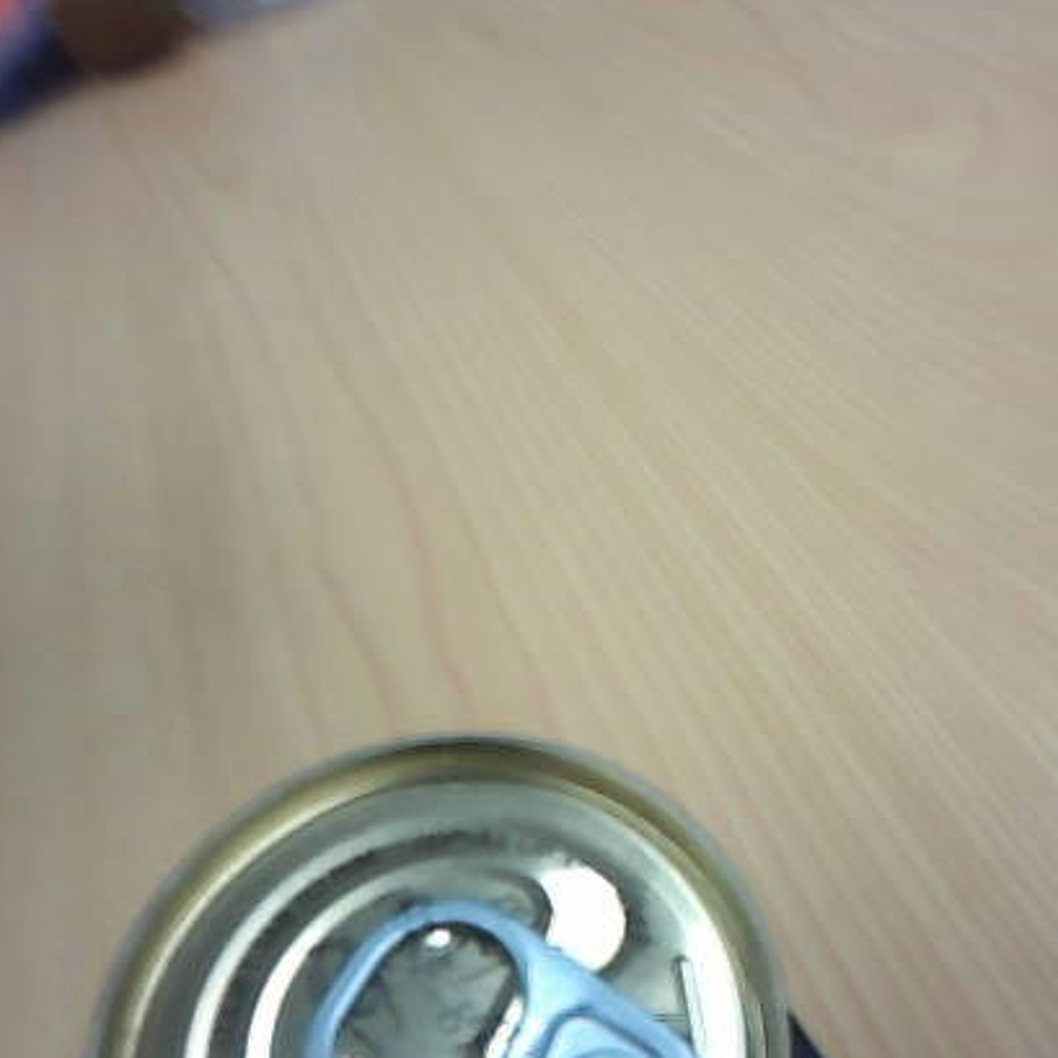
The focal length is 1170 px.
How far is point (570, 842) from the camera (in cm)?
11.4
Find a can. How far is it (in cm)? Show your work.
Location: (461, 986)
Edge pixels: (109, 984), (779, 984)
Size in the image = 779 − 109 = 670 px
Real size ≈ 5.9 cm
Distance = focal length × real size ÷ size in the image = 1170 × 5.9 ÷ 670 = 10.3 cm
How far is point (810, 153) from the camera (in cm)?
36.7
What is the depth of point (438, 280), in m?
0.39
